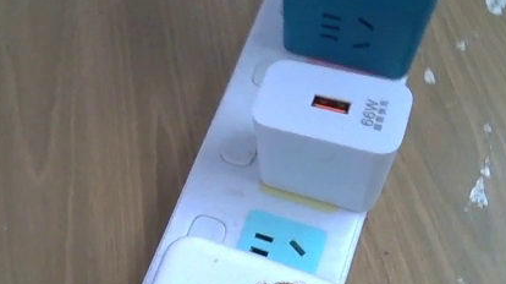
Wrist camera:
1. Does the small white plug at pixel 330,125 have a width above 12 cm? (Y/N)
N.
2. Left or right: in which direction does the small white plug at pixel 330,125 need to move to be horizontally centred, with the camera kept still?
Left.
3. To bring the blue cube at pixel 359,20 over to the small white plug at pixel 330,125, does the robot need to move it down or up in the image?
Down.
